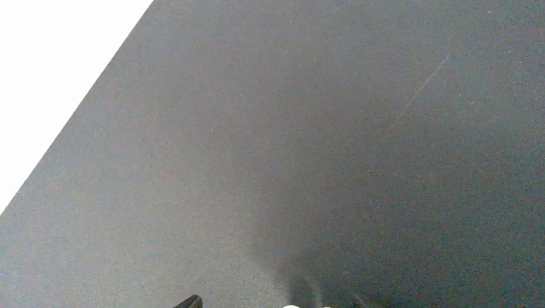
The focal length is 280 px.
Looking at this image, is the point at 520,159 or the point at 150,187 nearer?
the point at 520,159

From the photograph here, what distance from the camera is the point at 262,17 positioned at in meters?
0.185

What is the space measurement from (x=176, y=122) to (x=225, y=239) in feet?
0.302

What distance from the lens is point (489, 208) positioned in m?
0.099

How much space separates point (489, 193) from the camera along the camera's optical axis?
10.0cm

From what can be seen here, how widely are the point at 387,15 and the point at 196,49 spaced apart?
0.133 m

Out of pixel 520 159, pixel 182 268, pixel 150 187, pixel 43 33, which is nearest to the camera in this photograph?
pixel 520 159

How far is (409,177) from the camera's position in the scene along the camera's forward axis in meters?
0.114

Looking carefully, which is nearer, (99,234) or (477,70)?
(477,70)

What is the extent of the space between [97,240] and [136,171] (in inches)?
2.21

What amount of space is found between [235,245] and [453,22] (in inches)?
5.82

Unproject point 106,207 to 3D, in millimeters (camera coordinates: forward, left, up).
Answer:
(202, 119, -38)

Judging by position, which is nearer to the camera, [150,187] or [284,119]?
[284,119]

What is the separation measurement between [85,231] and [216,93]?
0.143 meters

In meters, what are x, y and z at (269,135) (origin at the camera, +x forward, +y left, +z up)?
(0.153, 0.000, 0.011)

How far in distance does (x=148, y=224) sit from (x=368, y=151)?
13.9 centimetres

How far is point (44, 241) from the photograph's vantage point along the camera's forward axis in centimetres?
22.7

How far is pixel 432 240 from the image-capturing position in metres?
0.104

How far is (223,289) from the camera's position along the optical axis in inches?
5.45

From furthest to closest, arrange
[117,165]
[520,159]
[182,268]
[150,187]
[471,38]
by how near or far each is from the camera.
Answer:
[117,165]
[150,187]
[182,268]
[471,38]
[520,159]

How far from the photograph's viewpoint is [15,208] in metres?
0.269

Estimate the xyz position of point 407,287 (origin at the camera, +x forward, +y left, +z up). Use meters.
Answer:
(0.103, -0.052, -0.050)

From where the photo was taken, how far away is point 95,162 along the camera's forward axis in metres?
0.227
